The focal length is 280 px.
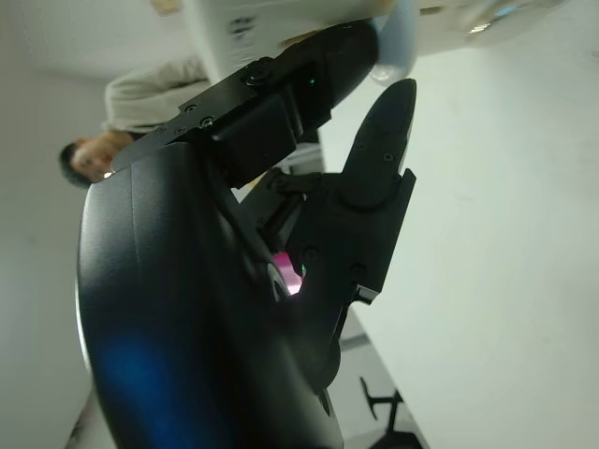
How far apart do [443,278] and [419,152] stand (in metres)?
0.128

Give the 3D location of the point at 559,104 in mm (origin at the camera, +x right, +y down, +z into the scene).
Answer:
(121, -51, 123)

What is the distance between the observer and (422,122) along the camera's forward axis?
222 mm

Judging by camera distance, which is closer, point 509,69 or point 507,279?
point 509,69

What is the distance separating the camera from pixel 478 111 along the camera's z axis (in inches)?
6.60

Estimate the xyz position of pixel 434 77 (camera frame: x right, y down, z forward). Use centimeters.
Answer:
(9.9, -9.8, 19.3)

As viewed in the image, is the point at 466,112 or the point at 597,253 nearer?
the point at 597,253

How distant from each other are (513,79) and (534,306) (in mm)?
140

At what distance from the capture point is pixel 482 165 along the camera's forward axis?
17.9cm

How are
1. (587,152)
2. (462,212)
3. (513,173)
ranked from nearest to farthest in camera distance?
(587,152)
(513,173)
(462,212)

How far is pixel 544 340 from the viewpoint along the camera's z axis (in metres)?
0.178

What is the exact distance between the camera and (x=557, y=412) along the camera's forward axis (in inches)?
7.26

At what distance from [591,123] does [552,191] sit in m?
0.039

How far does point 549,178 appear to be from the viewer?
0.456 feet

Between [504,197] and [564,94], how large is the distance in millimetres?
68

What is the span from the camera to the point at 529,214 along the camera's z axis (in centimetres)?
15.8

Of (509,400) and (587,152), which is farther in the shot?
(509,400)

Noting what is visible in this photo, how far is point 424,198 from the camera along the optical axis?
0.842ft

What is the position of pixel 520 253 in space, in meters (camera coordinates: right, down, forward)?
(0.144, 0.023, 0.174)

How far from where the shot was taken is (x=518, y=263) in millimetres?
179

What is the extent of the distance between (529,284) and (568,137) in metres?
0.098

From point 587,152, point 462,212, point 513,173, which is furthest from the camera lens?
point 462,212

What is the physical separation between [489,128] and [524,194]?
4.3cm
